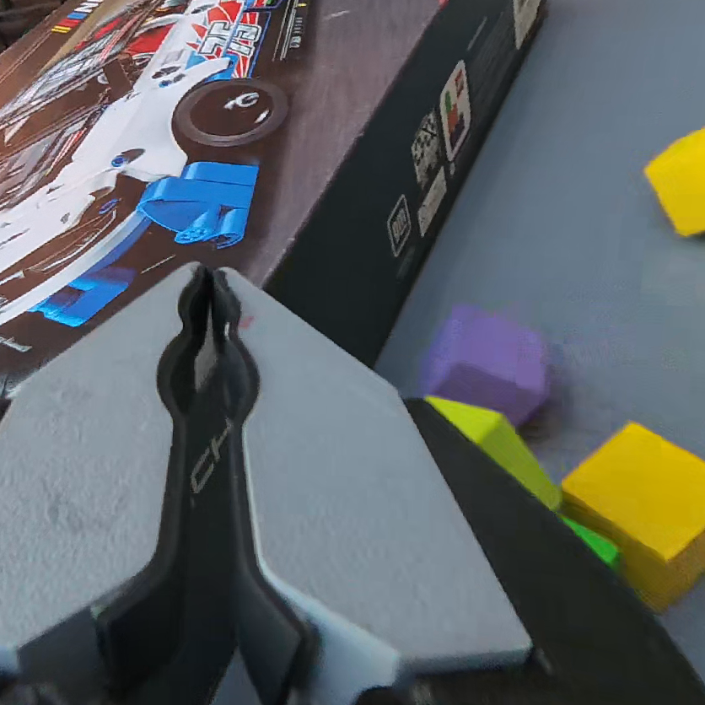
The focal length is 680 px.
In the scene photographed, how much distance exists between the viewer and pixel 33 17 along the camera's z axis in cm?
342.7

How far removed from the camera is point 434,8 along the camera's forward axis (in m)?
0.246

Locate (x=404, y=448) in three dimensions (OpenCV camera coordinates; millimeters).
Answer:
(5, 12, 91)

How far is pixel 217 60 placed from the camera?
10.74 inches

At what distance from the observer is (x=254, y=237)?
7.14 inches

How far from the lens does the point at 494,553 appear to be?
79 millimetres

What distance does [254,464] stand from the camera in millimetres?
84

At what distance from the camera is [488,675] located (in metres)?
0.068

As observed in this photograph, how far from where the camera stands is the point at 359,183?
0.680ft

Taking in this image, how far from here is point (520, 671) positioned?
2.70 inches
